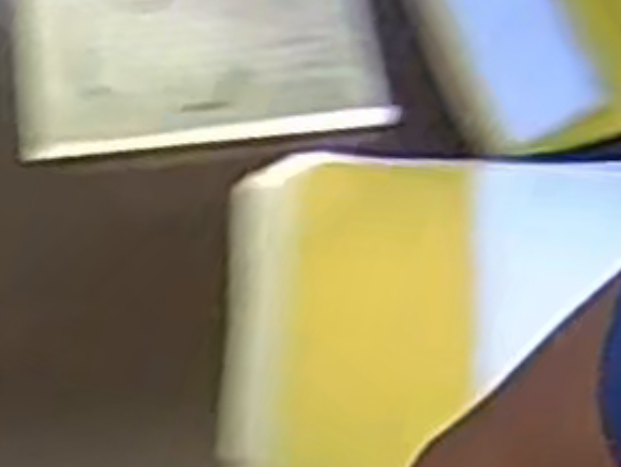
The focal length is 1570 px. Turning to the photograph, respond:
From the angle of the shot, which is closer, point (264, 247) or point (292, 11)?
point (264, 247)

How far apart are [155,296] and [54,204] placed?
3.23 inches

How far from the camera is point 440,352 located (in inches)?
34.70

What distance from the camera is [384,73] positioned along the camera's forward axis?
38.94 inches

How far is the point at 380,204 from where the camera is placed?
0.940 metres

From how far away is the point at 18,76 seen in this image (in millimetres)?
954

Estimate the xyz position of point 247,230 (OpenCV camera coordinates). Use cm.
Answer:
(-3.7, -0.2, 93.1)

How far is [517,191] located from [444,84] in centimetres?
9.0

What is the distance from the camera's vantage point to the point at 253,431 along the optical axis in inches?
33.50

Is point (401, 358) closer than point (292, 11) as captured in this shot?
Yes

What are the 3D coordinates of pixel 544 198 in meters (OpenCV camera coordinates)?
(0.137, -0.021, 0.941)

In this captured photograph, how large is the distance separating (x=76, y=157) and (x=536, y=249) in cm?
27.6

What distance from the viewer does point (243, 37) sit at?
1004 millimetres

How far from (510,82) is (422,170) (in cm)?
8.3

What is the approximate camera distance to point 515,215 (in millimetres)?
932

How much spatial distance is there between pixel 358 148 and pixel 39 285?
0.210 metres

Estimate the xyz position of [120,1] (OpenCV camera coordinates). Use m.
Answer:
(-0.121, -0.148, 0.998)

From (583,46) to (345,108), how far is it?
158 millimetres

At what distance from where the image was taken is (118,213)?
93.0 cm

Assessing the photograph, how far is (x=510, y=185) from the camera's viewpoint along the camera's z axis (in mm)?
946
